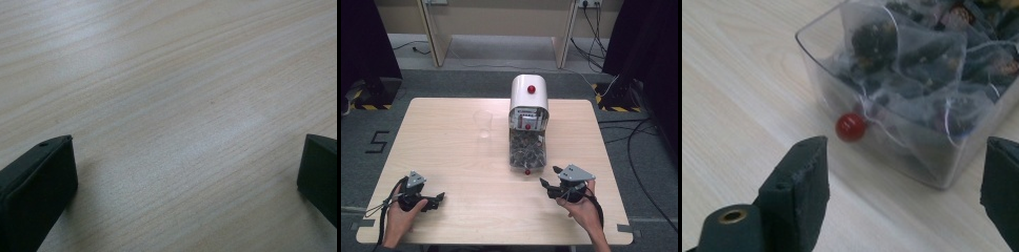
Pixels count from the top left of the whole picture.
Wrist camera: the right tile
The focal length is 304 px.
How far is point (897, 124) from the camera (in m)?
0.16
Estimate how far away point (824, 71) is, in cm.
17.3
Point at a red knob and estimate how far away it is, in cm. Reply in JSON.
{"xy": [852, 127], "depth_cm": 17.2}
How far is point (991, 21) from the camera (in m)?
0.23
